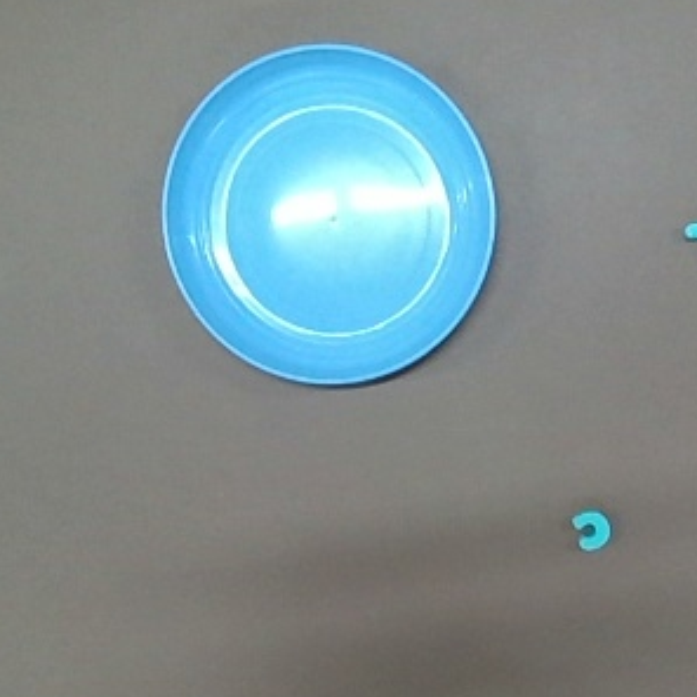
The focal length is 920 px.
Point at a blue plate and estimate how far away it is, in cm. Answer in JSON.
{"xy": [326, 198], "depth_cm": 55.1}
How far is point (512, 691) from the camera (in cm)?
59.9
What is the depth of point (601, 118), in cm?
55.0
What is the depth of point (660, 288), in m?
0.56
